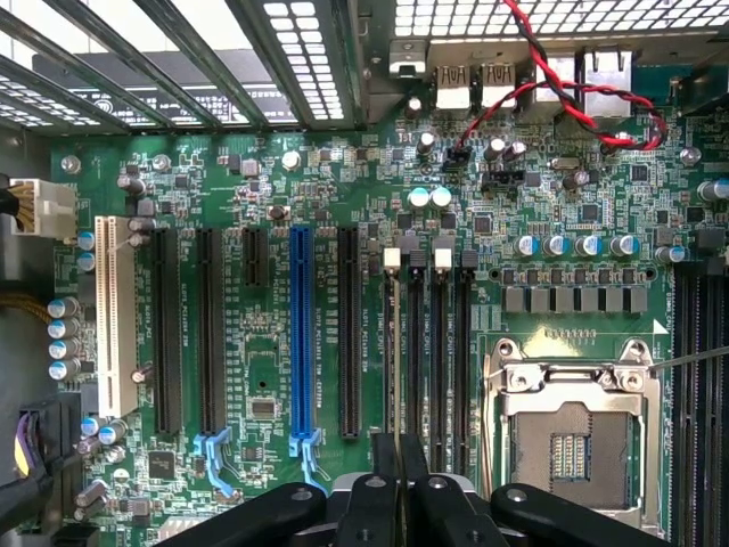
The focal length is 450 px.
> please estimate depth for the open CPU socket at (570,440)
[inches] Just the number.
7.6
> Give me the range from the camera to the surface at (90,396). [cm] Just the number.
20.3
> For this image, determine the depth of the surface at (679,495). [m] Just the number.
0.192
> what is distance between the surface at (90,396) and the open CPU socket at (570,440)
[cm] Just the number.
21.5
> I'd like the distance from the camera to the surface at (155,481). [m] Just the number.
0.203
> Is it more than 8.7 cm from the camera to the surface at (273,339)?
yes
